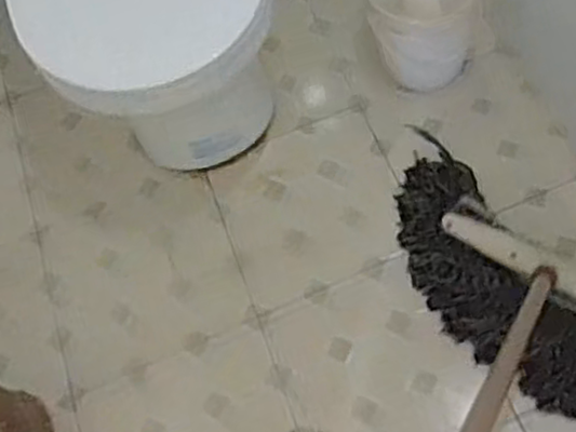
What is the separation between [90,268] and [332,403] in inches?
18.40

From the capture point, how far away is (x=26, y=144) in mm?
1463

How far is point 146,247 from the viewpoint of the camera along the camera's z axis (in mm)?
1343

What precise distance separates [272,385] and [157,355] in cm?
19.0

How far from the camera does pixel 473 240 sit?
1.181 meters

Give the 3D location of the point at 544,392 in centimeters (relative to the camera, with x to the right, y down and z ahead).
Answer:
(37.6, 25.7, 112.6)

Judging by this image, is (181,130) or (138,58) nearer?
(138,58)

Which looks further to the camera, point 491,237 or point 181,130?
point 181,130

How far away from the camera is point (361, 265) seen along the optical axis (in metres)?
1.260

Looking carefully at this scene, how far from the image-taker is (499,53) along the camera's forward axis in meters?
1.349

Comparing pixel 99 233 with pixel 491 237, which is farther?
pixel 99 233

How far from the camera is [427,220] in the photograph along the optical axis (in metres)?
1.243

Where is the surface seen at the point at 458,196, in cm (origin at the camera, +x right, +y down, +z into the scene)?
(27.8, -3.3, 122.8)

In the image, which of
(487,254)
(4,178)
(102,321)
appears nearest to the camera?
(487,254)

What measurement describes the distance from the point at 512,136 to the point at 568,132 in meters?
0.097

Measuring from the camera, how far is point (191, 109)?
1.335 meters

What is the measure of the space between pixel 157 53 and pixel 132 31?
4.8 centimetres

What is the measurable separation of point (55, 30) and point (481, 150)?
71.4cm

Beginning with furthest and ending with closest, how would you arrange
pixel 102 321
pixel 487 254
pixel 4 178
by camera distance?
pixel 4 178 → pixel 102 321 → pixel 487 254

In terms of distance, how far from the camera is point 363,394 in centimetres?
118.2

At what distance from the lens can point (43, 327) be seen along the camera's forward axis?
1317 mm

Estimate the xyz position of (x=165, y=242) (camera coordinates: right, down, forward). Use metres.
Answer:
(-0.199, 0.040, 1.340)

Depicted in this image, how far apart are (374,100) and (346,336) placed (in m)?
0.421
